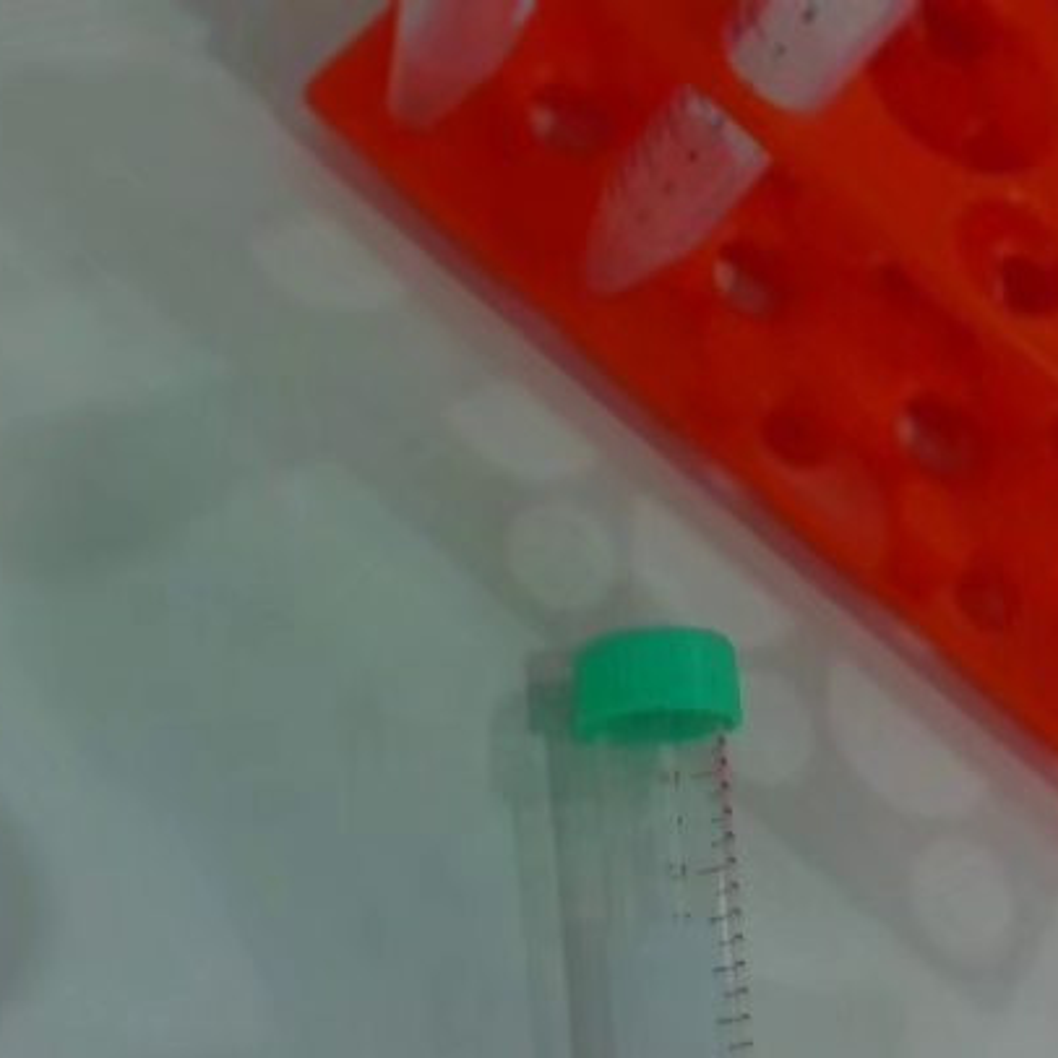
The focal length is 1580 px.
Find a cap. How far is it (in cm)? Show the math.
Position in the image: (663, 684)
Edges: (574, 685), (738, 685)
Apparent size = 738 - 574 = 164 px
Real size: about 2.0 cm
Depth = focal length * real size / apparent size = 1580 * 2.0 / 164 = 19.3 cm
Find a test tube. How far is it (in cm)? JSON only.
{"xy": [652, 884], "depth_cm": 20.3}
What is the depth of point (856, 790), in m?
0.219
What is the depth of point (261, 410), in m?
0.209
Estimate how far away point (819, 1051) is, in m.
0.204
